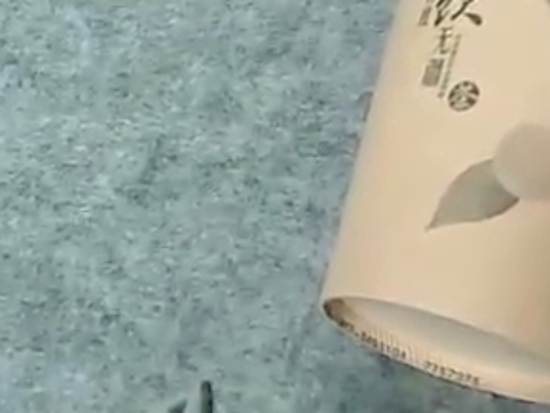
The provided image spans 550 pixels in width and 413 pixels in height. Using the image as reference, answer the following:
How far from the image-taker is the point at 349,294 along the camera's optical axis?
138mm

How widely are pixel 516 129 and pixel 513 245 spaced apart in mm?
18

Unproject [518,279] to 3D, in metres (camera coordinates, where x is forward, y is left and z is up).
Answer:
(0.129, -0.037, -0.011)

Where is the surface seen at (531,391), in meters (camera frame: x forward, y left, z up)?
(0.152, -0.046, -0.033)

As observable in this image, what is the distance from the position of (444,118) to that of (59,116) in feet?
0.319

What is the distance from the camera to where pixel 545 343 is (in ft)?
0.425

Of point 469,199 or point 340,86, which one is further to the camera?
point 340,86

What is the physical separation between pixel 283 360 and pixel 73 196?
6.0cm

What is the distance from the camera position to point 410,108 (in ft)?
0.465

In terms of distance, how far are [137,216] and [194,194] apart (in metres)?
0.013

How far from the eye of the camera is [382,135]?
0.479ft

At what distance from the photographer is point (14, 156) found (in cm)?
19.4

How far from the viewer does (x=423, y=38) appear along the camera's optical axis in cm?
14.5

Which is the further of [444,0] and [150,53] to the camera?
[150,53]

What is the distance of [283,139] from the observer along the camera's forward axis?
191mm

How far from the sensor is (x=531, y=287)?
129mm

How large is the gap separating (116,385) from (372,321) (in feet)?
0.174

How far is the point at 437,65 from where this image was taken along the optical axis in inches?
5.55

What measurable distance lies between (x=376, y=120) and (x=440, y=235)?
2.8cm

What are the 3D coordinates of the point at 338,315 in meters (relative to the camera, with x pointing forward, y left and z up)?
(0.157, -0.012, -0.020)
